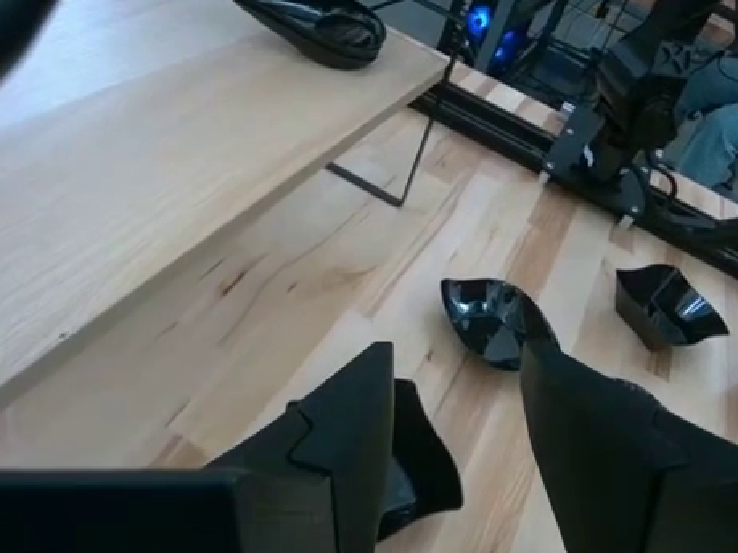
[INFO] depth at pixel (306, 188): 49 centimetres.
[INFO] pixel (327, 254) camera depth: 44 centimetres.
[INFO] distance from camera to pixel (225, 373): 35 centimetres.
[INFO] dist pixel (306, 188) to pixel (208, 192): 25 centimetres.
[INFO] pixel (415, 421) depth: 32 centimetres.
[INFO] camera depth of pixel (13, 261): 20 centimetres.
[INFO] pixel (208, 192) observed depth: 24 centimetres.
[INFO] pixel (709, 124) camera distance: 176 centimetres.
